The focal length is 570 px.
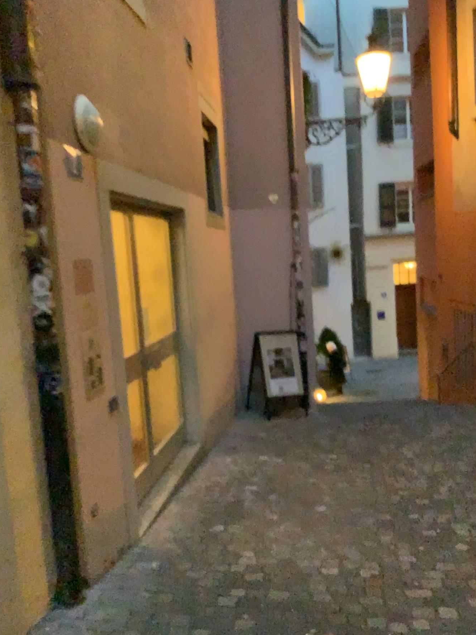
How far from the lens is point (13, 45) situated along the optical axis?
249 cm

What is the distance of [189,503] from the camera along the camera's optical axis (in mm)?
4320

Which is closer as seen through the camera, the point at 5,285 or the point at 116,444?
the point at 5,285

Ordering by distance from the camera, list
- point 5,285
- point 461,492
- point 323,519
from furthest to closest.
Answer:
point 461,492 → point 323,519 → point 5,285

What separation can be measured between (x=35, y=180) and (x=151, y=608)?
2.08m

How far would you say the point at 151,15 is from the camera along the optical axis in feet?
14.7

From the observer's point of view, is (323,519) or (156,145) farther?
(156,145)

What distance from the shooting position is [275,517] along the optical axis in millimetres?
3974

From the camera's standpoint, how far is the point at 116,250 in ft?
11.9

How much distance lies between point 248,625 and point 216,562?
2.36 ft

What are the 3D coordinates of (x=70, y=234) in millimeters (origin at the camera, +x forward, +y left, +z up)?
(2965, 868, 432)

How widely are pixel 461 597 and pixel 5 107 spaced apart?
304 cm

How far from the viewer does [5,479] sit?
2359 mm

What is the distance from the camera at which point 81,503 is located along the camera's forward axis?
2.95 metres

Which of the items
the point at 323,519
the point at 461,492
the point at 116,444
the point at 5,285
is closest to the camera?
the point at 5,285

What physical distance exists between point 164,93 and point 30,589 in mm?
3821

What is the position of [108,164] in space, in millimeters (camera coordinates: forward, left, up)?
(3516, 798, 944)

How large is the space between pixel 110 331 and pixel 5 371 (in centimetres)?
106

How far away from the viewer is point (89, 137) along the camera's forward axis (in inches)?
119

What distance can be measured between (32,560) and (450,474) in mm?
3497

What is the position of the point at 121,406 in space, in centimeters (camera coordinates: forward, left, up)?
(356, 72, -55)

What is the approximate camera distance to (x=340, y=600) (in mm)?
2753
